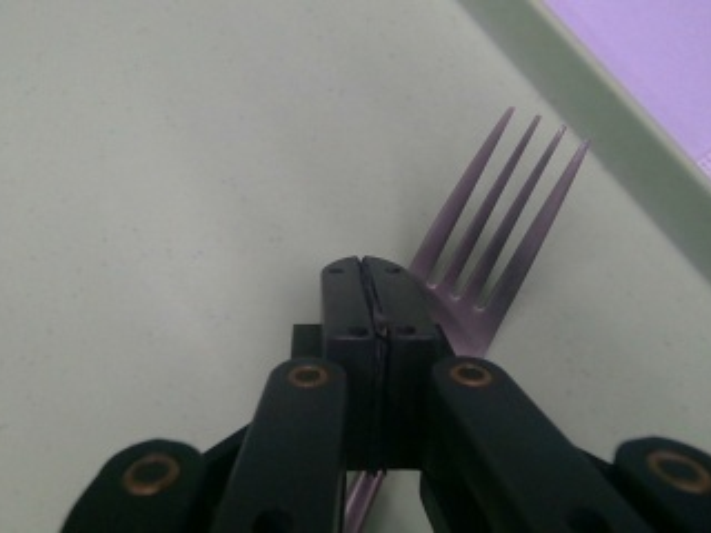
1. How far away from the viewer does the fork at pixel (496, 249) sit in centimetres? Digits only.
12.0
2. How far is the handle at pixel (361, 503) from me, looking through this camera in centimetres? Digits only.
9.2
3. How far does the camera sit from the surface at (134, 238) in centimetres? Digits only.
11.8
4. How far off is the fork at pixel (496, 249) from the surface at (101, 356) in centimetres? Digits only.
9.9
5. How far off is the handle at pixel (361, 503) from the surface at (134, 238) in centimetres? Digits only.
8.1
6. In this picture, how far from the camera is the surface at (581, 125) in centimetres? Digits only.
12.5
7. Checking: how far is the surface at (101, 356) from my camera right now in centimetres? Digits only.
11.1
